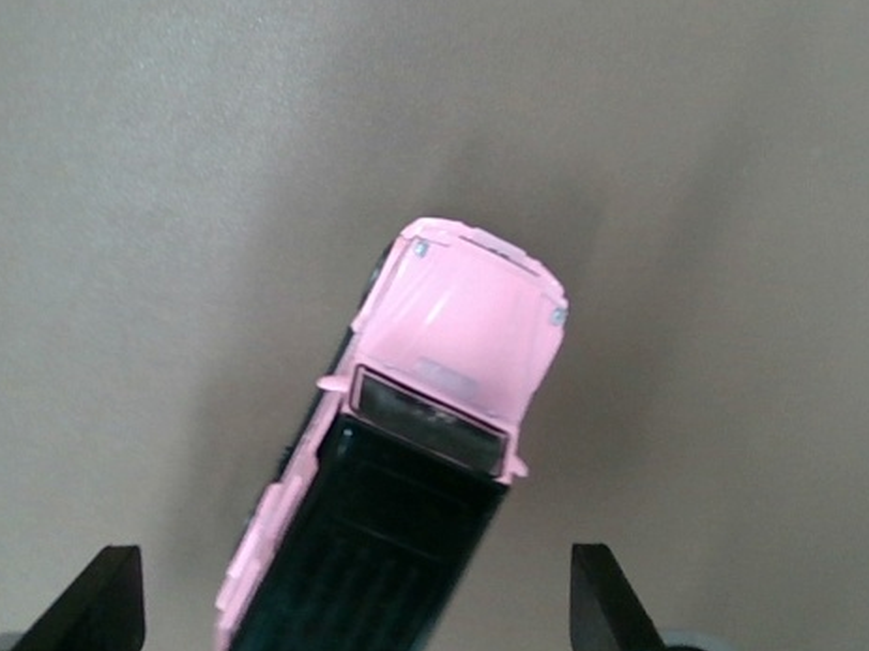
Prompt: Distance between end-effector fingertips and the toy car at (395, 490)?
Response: The gap from the gripper tips to the toy car at (395, 490) is around 1.8 cm.

